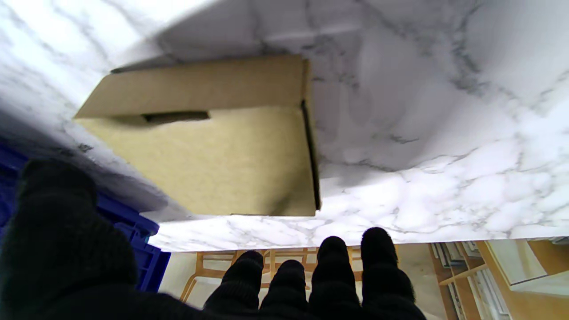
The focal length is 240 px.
Let me know the depth of pixel (452, 284). Answer in inches. Format: JSON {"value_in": 19.7}
Depth-wise, pixel (502, 208) or pixel (49, 102): which comes first? Format: JSON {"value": "pixel (49, 102)"}
Please estimate how far pixel (338, 68) lies from pixel (452, 284). Answer in inches. Format: JSON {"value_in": 23.1}
Distance of pixel (422, 82) relative to pixel (49, 102)? Answer in inches. Format: JSON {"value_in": 8.4}
Compute the norm of the vector from pixel (378, 142) to pixel (293, 147). Answer in inches. Format: JSON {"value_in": 2.8}
Is pixel (422, 82) further back in the scene than pixel (378, 142)? Format: JSON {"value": false}
Is the camera more than 6 inches away from pixel (293, 147)? Format: JSON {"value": false}
Tell me if pixel (338, 68) is nearer to the camera than 10 inches. Format: JSON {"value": true}
